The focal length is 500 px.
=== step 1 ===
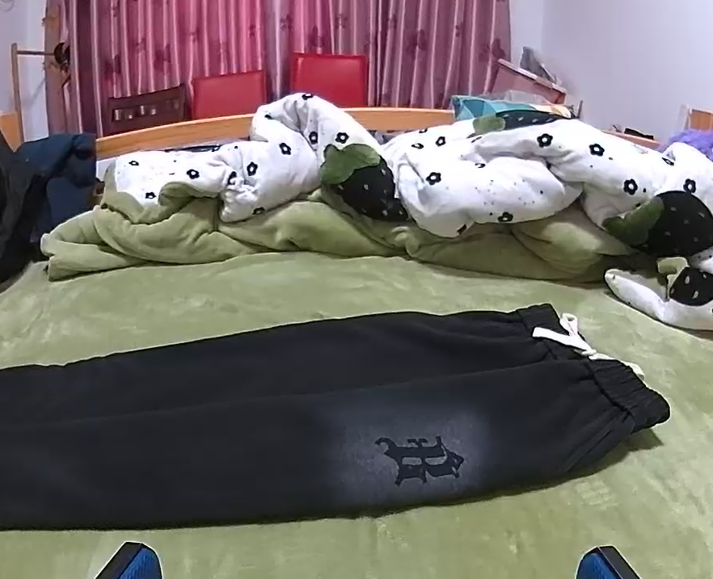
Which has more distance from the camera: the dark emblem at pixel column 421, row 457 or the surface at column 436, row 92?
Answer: surface at column 436, row 92
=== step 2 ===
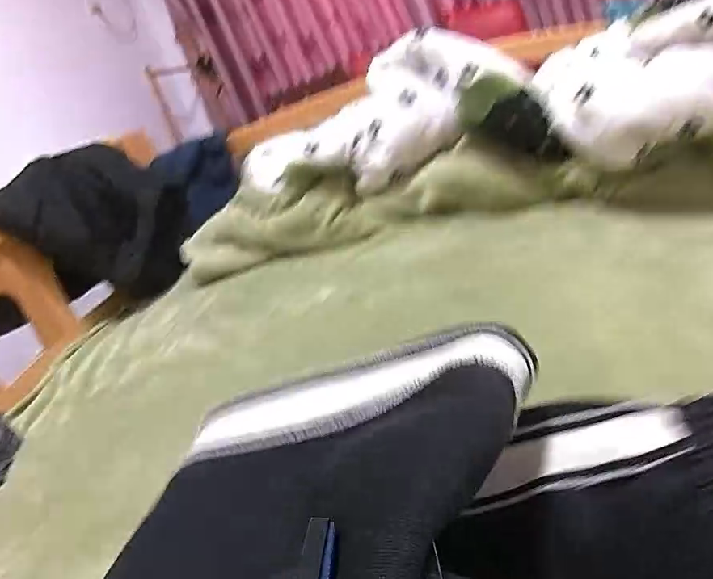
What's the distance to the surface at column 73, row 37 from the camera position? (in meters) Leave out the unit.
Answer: 1.930
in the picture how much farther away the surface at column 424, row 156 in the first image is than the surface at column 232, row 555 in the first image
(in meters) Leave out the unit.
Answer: 0.571
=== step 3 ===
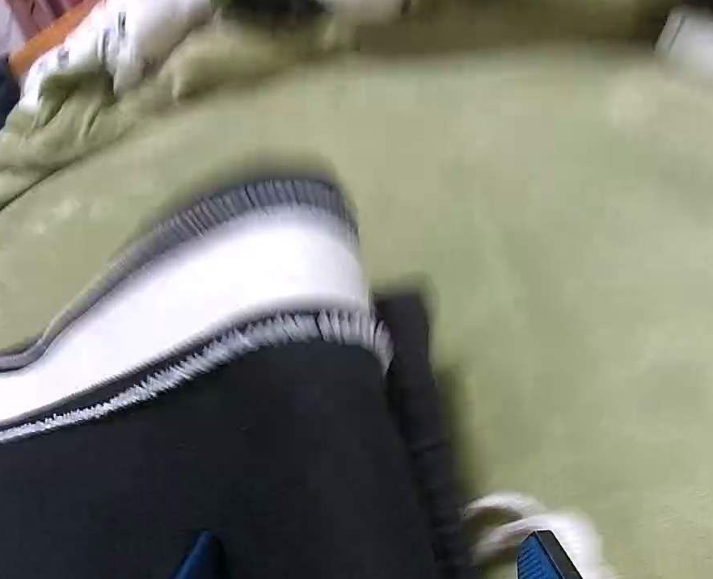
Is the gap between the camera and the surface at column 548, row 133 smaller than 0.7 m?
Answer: Yes.
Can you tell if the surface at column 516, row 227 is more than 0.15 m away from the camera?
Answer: Yes.
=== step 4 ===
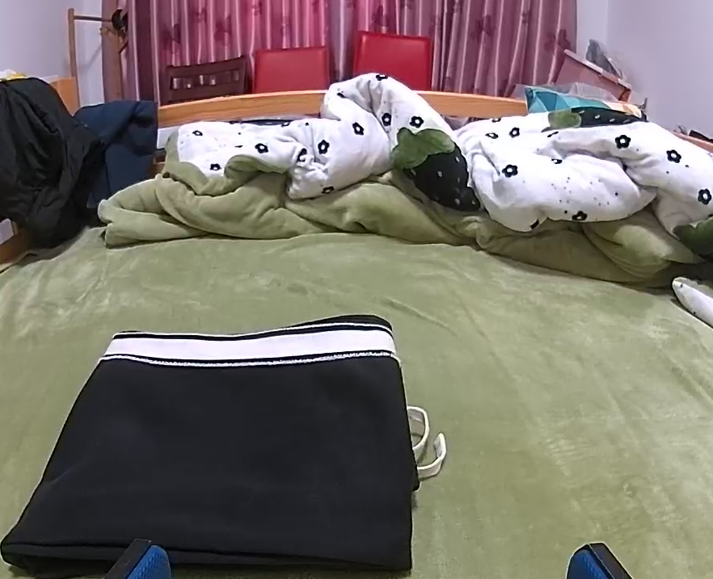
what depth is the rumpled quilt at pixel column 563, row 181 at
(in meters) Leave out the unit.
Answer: 0.749
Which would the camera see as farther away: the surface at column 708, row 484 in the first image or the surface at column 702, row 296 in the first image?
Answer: surface at column 702, row 296 in the first image
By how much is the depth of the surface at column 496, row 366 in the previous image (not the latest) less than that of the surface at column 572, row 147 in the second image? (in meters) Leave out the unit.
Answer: 0.432
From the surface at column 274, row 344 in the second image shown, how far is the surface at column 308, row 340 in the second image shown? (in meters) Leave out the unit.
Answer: 0.052
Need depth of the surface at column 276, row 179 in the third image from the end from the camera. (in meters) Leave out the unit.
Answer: 0.913
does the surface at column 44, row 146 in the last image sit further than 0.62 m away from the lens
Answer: Yes.
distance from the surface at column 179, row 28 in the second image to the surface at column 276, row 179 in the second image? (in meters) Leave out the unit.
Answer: 2.155
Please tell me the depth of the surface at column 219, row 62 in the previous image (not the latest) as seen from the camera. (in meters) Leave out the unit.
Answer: 0.602
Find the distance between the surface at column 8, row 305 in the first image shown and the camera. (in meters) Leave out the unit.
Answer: 0.838
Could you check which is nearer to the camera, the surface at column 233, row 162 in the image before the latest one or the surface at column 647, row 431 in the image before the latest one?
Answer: surface at column 647, row 431 in the image before the latest one
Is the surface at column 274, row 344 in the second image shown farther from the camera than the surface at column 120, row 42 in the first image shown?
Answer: No.
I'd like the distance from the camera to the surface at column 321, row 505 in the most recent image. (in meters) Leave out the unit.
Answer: 0.339
